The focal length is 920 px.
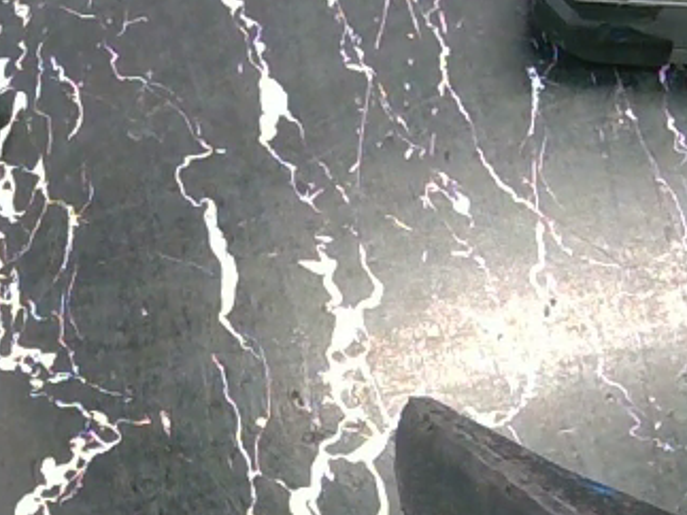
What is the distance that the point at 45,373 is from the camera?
35.7 cm

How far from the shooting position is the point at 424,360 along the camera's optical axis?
0.354m

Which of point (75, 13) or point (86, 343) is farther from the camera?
point (75, 13)

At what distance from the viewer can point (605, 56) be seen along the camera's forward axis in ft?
1.202

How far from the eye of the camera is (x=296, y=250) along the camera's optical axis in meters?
0.367

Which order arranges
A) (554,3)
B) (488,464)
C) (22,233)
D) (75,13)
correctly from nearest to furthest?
(488,464) → (554,3) → (22,233) → (75,13)

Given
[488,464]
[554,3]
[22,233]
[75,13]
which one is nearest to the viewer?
[488,464]

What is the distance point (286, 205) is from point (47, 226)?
100 millimetres

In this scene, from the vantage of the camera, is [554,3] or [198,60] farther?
[198,60]

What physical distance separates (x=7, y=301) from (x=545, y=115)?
0.736 ft

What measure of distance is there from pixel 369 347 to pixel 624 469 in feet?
0.314

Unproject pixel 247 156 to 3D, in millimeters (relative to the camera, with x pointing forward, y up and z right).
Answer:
(377, 41, -40)

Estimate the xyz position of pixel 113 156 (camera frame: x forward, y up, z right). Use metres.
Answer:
(0.380, 0.043, -0.097)

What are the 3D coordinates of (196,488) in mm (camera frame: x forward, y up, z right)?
(344, -88, -56)

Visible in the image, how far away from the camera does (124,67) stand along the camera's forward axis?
1.278ft

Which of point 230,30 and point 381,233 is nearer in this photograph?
point 381,233

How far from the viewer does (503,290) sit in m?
0.360

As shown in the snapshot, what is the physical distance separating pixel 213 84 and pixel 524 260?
0.142 meters

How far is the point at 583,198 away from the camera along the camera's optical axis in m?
0.368

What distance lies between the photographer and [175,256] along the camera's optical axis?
1.206ft

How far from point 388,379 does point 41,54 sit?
0.672 feet

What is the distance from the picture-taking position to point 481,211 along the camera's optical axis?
36.8 centimetres

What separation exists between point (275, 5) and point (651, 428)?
0.218m
